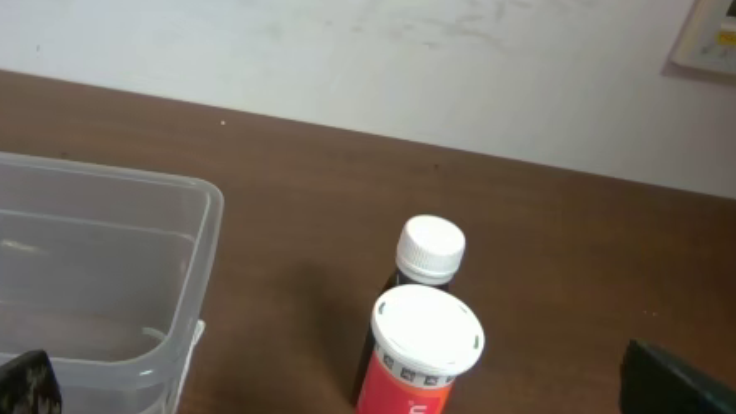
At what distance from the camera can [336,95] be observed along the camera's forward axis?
60.8cm

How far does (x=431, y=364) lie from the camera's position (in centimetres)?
15.5

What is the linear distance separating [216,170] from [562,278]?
0.31 m

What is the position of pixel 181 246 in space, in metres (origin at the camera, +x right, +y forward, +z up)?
(-0.102, 0.287, -0.022)

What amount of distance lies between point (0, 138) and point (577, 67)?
1.890 ft

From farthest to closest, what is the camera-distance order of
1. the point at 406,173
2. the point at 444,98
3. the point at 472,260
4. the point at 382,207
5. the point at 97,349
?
1. the point at 444,98
2. the point at 406,173
3. the point at 382,207
4. the point at 472,260
5. the point at 97,349

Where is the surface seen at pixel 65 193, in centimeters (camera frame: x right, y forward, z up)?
(-15.8, 26.7, 0.7)

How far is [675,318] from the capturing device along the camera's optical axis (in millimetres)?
434

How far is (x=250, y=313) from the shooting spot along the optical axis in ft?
1.12

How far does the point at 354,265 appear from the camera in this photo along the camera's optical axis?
16.06 inches

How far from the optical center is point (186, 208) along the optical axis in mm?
274

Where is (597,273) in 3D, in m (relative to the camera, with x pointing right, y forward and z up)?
(0.188, 0.467, -0.054)

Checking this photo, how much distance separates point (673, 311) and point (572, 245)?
9.2 cm

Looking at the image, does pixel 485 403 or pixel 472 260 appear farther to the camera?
pixel 472 260

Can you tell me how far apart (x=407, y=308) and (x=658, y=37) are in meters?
0.53

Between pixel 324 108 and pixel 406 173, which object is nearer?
pixel 406 173

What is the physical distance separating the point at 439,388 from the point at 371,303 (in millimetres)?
216

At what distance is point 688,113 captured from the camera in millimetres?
613

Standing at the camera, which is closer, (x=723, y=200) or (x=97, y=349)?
(x=97, y=349)

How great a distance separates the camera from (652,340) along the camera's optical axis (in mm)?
405

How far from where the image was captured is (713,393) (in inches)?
2.97

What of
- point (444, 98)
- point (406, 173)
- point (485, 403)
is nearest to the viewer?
point (485, 403)

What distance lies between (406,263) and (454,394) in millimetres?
110
